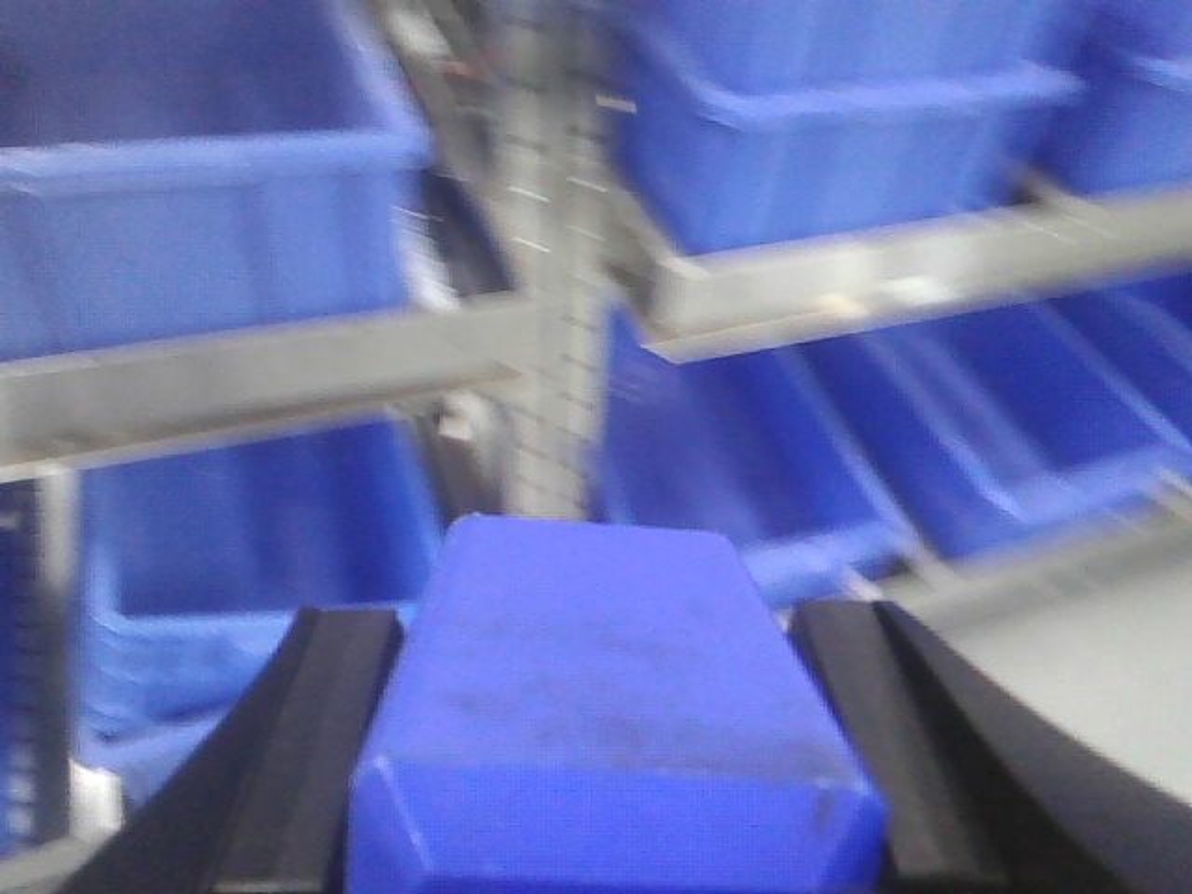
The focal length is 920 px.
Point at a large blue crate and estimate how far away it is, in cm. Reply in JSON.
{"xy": [731, 446], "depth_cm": 144.0}
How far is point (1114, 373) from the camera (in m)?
1.528
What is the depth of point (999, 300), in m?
1.520
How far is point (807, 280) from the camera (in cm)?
90.5
